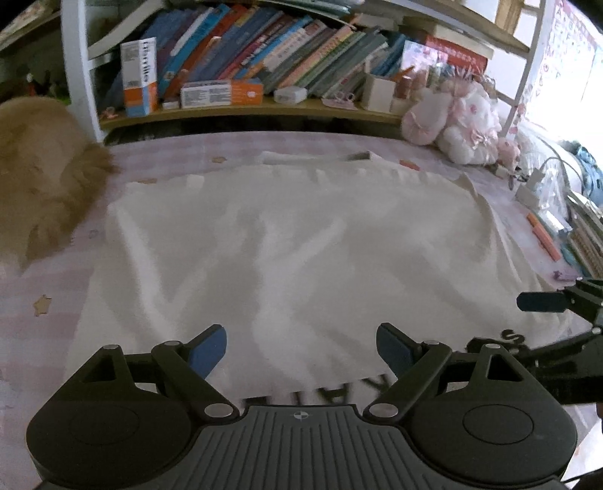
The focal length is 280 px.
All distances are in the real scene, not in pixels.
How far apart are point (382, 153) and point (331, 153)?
0.323 ft

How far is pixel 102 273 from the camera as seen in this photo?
205 mm

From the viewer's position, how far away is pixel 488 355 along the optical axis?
7.4 centimetres

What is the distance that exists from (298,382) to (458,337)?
14.3 centimetres

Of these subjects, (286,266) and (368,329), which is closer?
(368,329)

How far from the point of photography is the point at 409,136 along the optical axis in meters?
0.492

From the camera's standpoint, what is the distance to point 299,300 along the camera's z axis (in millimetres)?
222

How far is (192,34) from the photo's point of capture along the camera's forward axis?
0.355 meters

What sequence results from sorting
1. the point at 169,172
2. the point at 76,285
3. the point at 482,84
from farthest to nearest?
1. the point at 482,84
2. the point at 169,172
3. the point at 76,285

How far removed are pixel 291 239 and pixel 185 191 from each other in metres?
0.141

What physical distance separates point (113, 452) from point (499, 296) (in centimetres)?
32.7

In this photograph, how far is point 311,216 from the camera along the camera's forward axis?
0.294 m

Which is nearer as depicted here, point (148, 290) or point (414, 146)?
point (148, 290)

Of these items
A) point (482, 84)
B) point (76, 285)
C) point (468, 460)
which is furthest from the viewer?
point (482, 84)

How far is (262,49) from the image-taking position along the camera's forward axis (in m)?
0.406

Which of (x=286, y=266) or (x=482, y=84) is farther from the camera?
(x=482, y=84)

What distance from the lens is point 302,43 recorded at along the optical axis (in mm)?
426

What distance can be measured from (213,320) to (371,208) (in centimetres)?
21.7

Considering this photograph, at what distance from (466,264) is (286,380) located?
0.229 meters

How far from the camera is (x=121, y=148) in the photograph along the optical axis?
0.385 metres

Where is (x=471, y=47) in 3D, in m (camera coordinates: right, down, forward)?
(0.397, -0.498, 0.425)

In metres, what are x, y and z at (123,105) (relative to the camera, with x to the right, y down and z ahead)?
(-0.340, -0.298, 0.402)

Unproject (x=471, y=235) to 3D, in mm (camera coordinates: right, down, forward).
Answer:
(214, -31, 308)
